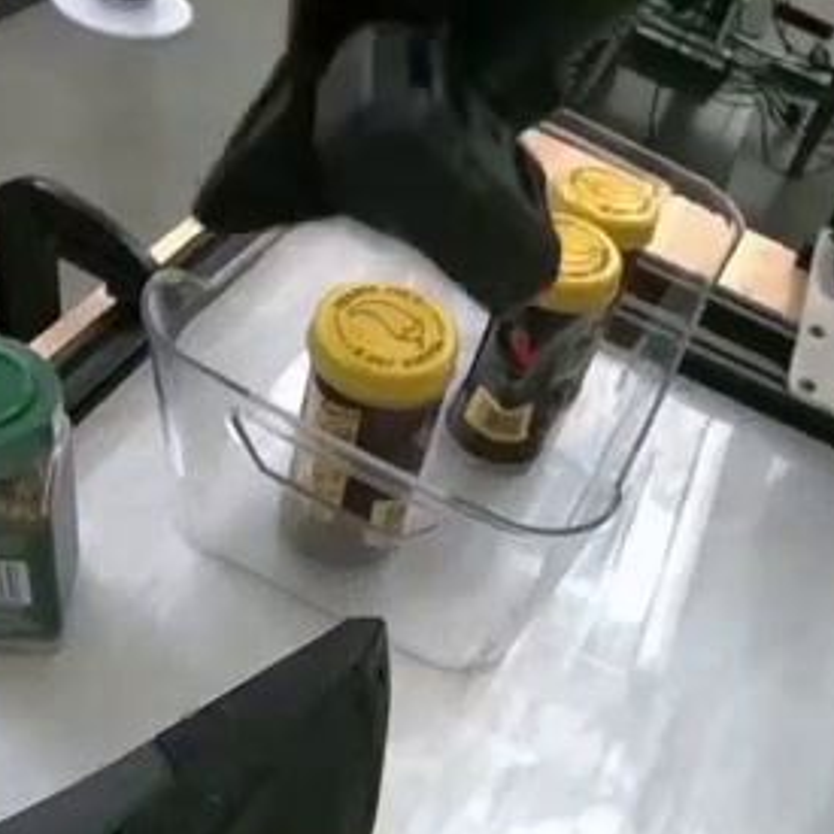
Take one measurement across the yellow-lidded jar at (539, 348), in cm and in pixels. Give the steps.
True size ≈ 10.9 cm
Opposite edges: (484, 459), (599, 229)
Size in the image = √((599 - 484)² + (459 - 229)²) = 257 px
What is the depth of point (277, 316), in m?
0.47
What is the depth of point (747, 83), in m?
2.54
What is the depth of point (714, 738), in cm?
39.4
